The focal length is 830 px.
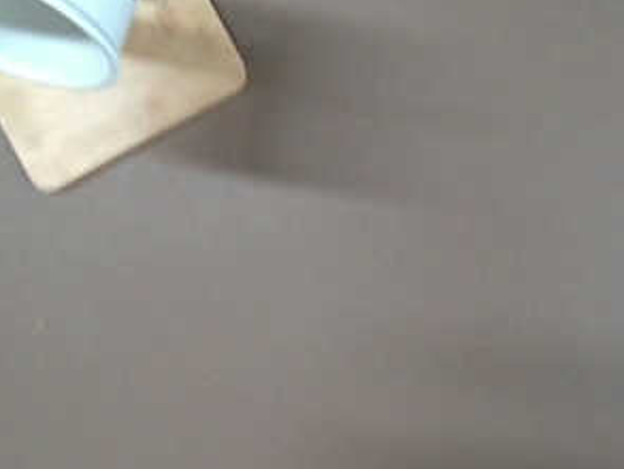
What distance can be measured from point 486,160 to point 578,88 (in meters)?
0.08

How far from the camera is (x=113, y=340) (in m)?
0.56

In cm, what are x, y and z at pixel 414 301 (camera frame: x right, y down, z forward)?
(6.9, 4.6, 55.4)

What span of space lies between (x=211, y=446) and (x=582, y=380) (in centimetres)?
25.6

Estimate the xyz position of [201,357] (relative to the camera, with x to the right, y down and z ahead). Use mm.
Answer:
(-75, 84, 558)

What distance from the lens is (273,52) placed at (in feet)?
1.83

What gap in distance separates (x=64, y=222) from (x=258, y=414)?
7.25 inches

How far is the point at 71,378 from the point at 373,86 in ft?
0.93

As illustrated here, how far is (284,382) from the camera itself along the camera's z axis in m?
0.56

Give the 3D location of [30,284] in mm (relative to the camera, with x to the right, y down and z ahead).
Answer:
(-191, 35, 562)

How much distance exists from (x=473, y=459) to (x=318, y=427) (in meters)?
0.11

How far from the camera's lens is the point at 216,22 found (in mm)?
551

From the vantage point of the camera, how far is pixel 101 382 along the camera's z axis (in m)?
0.56

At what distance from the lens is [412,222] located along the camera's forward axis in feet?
1.82

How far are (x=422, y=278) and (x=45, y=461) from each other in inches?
11.29

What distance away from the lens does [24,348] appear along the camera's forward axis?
0.56m

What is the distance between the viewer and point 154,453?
0.56 m

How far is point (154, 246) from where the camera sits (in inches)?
22.03
